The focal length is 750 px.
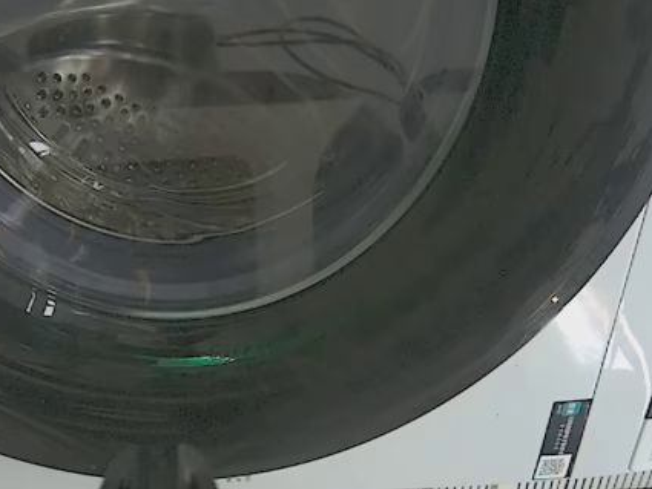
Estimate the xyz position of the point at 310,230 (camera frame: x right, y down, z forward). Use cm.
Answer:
(-0.9, -0.7, 43.0)

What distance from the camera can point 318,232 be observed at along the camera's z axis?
0.43 metres

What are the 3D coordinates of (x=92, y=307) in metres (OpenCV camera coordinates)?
(-0.136, 0.035, 0.427)

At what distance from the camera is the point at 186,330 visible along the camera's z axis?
43.7 centimetres

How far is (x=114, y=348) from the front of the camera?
43.0 cm

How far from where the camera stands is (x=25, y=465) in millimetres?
417

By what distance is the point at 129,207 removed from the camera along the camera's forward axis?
42.4 cm

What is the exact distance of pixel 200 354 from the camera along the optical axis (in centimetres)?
43.7

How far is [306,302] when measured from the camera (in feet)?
1.43

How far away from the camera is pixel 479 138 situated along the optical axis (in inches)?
15.89

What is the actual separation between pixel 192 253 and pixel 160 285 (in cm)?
2.7

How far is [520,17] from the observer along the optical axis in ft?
1.24

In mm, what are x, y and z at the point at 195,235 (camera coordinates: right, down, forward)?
(-74, -6, 431)
